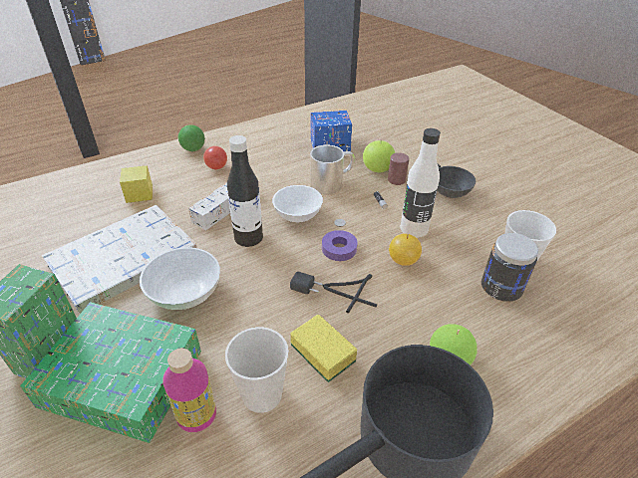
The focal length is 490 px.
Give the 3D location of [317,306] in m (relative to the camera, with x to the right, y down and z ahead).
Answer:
(-0.003, 0.121, 0.891)

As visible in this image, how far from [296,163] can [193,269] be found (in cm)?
42.5

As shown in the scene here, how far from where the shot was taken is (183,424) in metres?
0.701

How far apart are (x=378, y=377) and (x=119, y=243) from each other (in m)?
0.575

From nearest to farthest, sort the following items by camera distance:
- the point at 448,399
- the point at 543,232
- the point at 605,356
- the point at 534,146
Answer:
1. the point at 448,399
2. the point at 605,356
3. the point at 543,232
4. the point at 534,146

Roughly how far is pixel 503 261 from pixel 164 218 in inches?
26.38

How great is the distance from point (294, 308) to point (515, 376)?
0.383 m

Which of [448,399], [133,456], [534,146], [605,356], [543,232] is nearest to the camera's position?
[133,456]

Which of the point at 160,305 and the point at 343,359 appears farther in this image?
the point at 160,305

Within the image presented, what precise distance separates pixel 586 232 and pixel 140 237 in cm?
92.9

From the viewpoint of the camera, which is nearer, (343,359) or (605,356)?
(343,359)

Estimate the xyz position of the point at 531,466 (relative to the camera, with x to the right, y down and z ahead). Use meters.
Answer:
(0.663, 0.709, 1.538)

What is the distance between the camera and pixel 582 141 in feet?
4.361

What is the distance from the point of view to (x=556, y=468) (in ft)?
5.034

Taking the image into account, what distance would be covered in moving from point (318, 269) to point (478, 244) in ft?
1.115

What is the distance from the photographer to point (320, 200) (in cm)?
106.6

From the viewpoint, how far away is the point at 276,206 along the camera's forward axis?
1.066 metres

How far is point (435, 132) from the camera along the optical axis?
900 mm

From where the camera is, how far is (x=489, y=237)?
103.6 cm

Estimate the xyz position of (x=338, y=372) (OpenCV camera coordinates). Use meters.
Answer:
(0.031, 0.212, 0.782)

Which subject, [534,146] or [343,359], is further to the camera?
[534,146]

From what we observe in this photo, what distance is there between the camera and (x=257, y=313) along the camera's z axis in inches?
34.57

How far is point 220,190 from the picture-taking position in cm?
107.9
